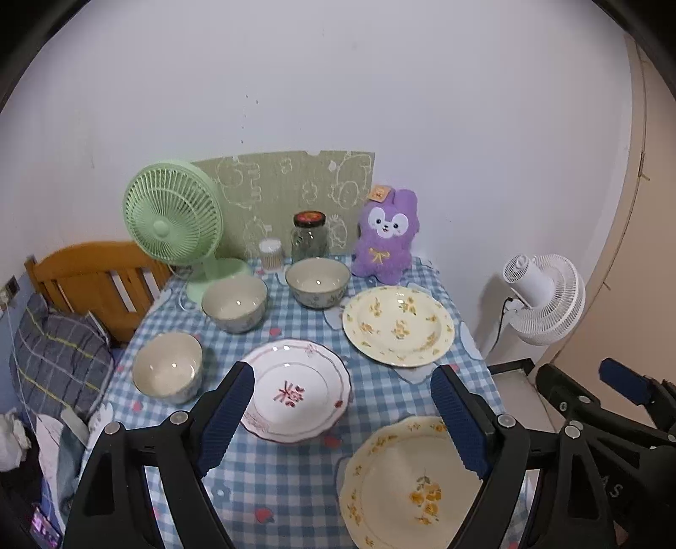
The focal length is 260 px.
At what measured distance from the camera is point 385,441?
288 millimetres

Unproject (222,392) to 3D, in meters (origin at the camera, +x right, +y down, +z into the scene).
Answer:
(-0.044, 0.037, 0.086)

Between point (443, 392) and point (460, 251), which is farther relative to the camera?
point (460, 251)

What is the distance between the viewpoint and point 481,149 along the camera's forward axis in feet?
1.701

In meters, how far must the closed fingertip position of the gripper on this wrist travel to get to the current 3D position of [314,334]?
0.348

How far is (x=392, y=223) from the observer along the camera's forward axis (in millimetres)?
547

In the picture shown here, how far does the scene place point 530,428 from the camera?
92.9cm

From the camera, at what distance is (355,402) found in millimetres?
364

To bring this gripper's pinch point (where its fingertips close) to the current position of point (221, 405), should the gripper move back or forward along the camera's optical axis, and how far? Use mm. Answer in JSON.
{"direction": "back", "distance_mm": 52}

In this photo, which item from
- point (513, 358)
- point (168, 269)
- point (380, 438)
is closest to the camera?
point (380, 438)

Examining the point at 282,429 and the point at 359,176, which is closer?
the point at 282,429

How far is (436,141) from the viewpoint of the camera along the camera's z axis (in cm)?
51.0

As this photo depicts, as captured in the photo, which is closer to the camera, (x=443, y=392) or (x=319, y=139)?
(x=443, y=392)

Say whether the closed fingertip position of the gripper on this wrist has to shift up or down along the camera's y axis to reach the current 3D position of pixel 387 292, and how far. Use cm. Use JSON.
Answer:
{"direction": "up", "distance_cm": 4.0}

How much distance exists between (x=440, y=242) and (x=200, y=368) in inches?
25.82

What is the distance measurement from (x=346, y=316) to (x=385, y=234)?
210 mm

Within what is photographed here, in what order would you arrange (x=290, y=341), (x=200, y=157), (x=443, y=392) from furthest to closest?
(x=200, y=157) > (x=290, y=341) > (x=443, y=392)

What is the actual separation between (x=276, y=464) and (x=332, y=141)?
61.1cm

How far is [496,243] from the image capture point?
69.5 cm

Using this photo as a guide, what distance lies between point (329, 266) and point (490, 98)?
1.960 ft

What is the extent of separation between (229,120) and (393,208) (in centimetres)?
42.9

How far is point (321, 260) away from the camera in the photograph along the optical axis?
549 millimetres

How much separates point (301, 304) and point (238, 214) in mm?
287

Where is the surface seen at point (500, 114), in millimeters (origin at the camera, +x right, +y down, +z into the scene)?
(409, -464, 451)

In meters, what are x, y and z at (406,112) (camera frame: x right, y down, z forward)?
(0.146, -0.413, 0.466)

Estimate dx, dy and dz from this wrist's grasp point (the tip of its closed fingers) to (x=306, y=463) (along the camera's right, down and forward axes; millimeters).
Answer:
(-46, 185, 155)

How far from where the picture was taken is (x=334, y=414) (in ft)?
1.041
